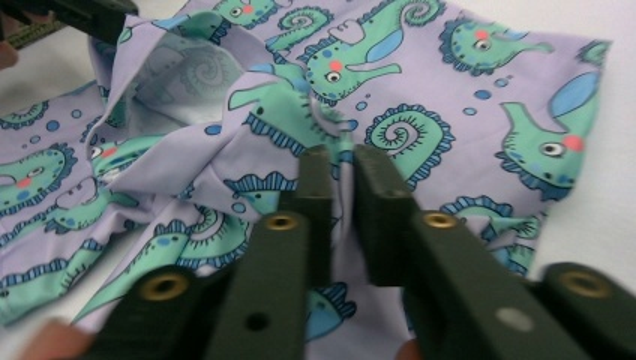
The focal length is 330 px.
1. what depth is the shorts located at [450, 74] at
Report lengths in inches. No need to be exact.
It's roughly 7 inches from the lens.
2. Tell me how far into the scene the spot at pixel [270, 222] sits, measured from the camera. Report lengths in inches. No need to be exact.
Close to 3 inches.
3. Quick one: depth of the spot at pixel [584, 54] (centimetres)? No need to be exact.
Roughly 19 centimetres.
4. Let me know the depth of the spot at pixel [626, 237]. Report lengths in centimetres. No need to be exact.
The spot at pixel [626, 237] sits about 13 centimetres away.
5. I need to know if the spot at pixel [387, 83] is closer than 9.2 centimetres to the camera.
No.
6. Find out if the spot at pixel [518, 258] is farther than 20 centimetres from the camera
No.
